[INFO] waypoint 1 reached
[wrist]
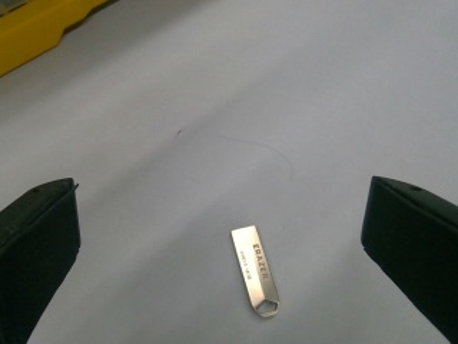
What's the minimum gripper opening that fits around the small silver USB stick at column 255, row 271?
Roughly 0.013 meters.
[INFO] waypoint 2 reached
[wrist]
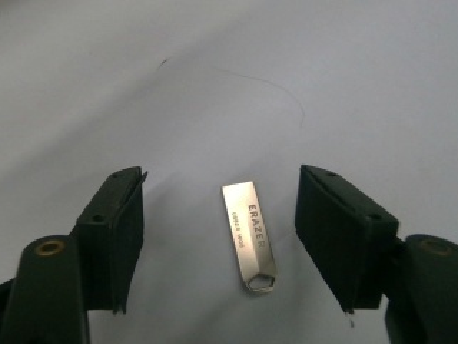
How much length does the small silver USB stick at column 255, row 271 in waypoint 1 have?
It's 0.038 meters long.
